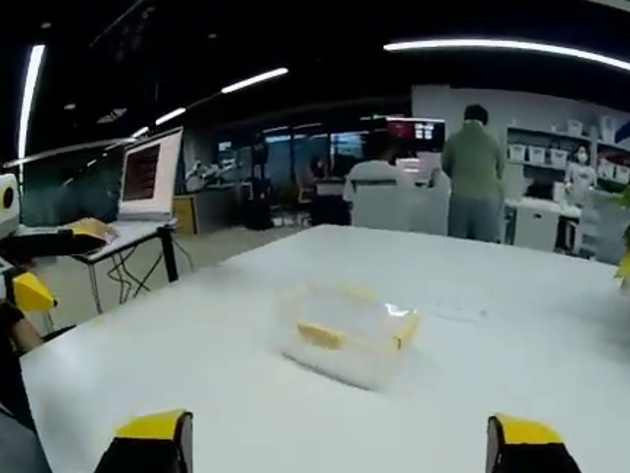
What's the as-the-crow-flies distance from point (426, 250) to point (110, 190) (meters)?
5.865 m
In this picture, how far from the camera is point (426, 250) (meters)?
0.894 m
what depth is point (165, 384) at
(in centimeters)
34.4 cm
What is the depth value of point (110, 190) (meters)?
4.865 m
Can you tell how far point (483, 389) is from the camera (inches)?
11.8 in
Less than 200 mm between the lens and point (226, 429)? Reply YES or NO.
NO
